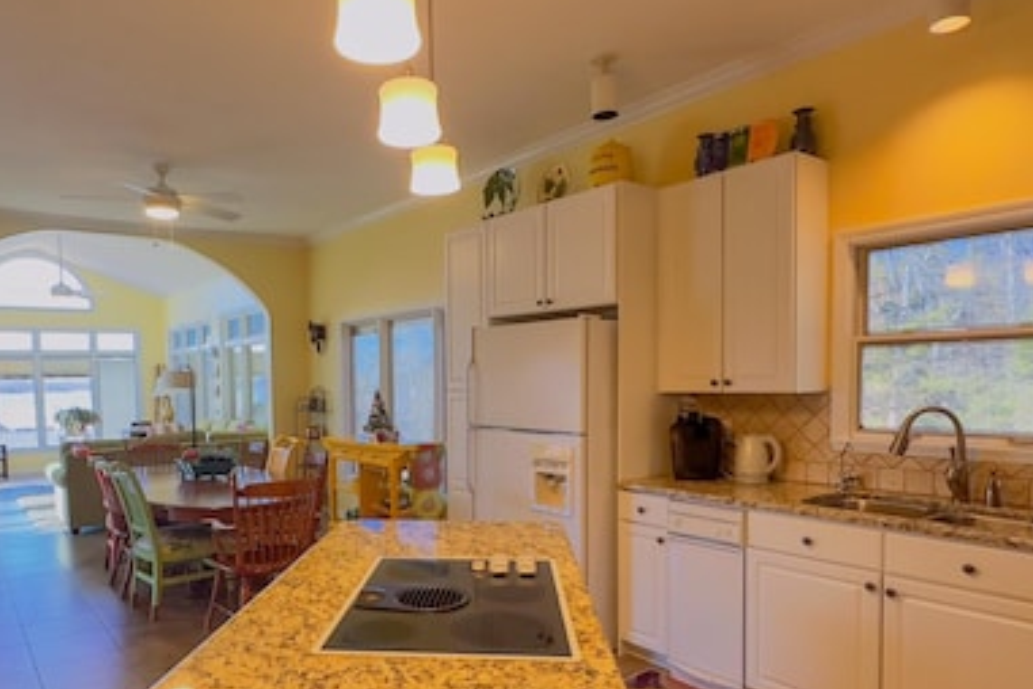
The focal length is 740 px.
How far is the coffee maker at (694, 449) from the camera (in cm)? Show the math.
Endpoints: (696, 410), (696, 480)
Physical size ~ 33.4 cm
Apparent size = 480 - 410 = 70 px
Depth = focal length * physical size / apparent size = 740 * 33.4 / 70 = 353.1 cm
